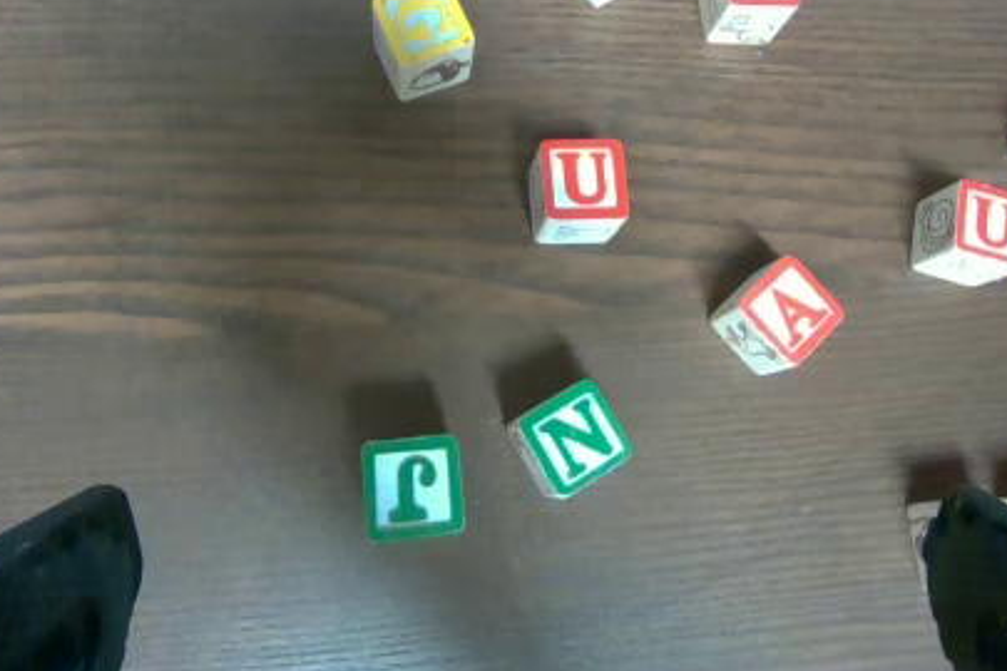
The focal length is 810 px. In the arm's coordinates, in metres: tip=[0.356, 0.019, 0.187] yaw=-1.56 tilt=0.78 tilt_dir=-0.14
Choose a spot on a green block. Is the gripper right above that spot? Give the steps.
Green block: pixel (411, 463)
Going straight down, the gripper lands at: (442, 520)
Error right in the picture ≈ -0.011 m
Error up in the picture ≈ 0.017 m
Picture right, in the arm's axes = (cos(yaw), sin(yaw)) = (cos(-1.56), sin(-1.56)) = (0.011, -1.000)
Picture up, in the arm's axes = (-sin(yaw), cos(yaw)) = (1.000, 0.011)
Move = error right * picture right + error up * picture up = -0.011 * (0.011, -1.000) + 0.017 * (1.000, 0.011) = (0.017, 0.011) m
Target = tip + move = (0.356, 0.019) + (0.017, 0.011) = (0.373, 0.030) m
Length of the move = sqrt(0.017^2 + 0.011^2) = 0.02025 m
Lined up (within 0.02 m)? 0.02025 >= 0.02, so no
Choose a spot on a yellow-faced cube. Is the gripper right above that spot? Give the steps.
Yellow-faced cube: pixel (423, 33)
Going straight down, the gripper lands at: (442, 520)
Error right in the picture ≈ -0.014 m
Error up in the picture ≈ 0.168 m
Picture right, in the arm's axes = (cos(yaw), sin(yaw)) = (cos(-1.56), sin(-1.56)) = (0.011, -1.000)
Picture up, in the arm's axes = (-sin(yaw), cos(yaw)) = (1.000, 0.011)
Move = error right * picture right + error up * picture up = -0.014 * (0.011, -1.000) + 0.168 * (1.000, 0.011) = (0.168, 0.016) m
Target = tip + move = (0.356, 0.019) + (0.168, 0.016) = (0.524, 0.035) m
Length of the move = sqrt(0.168^2 + 0.016^2) = 0.169 m
Lined up (within 0.02 m)? 0.169 >= 0.02, so no
